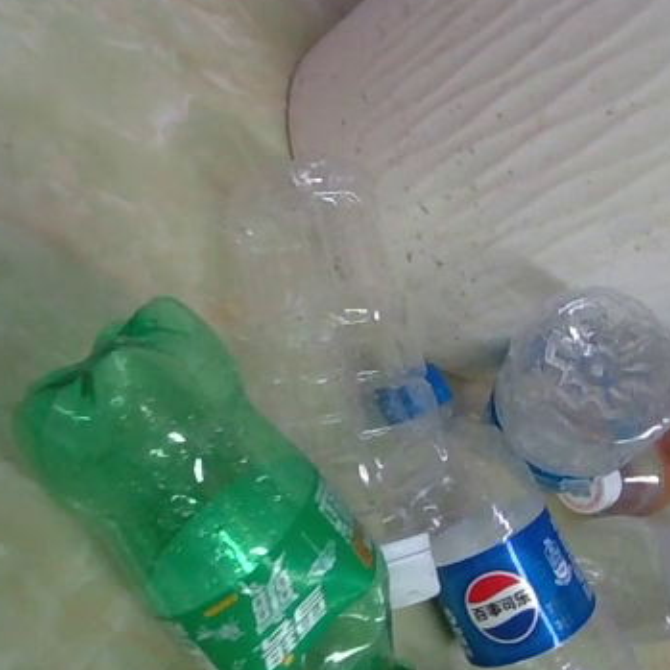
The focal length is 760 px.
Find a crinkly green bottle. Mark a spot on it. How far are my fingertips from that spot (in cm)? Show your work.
Where the fingertips would meet: pixel (319, 482), depth: about 9.5 cm
Crinkly green bottle: pixel (215, 517), depth: about 19.2 cm
Forward = object depth - fingertip depth = 19.2 - 9.5 = 9.7 cm
Right of the fingertips: about -2.5 cm
Down from the fingertips: about 3.9 cm
Distance = sqrt(forward^2 + right^2 + down^2) = sqrt(9.7^2 + (-2.5)^2 + 3.9^2) = 10.7 cm
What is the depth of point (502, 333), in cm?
34.9
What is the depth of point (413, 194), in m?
0.33
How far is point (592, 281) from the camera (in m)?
0.31
